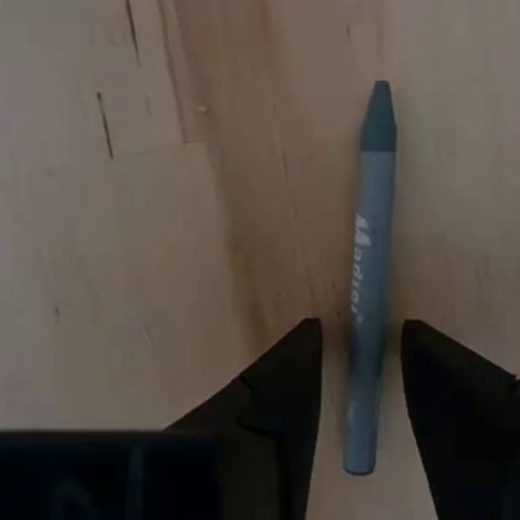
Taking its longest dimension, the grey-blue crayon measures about 3.6 inches.
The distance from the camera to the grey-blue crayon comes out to 4.3 inches.
